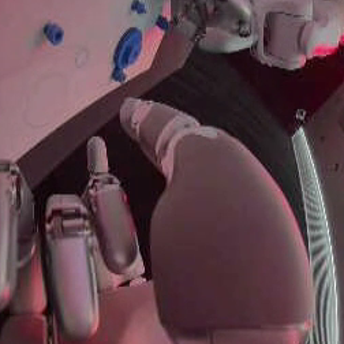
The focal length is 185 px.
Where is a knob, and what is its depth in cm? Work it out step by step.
Location: (126, 51)
Opposite edges: (114, 77), (139, 29)
Size in the image = sqrt((139 - 114)**2 + (77 - 29)**2) = 54 px
Real size ~ 7.6 cm
Depth = focal length * real size / size in the image = 185 * 7.6 / 54 = 26.0 cm
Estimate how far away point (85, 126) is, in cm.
33.9
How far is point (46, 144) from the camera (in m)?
0.254
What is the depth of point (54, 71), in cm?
17.4
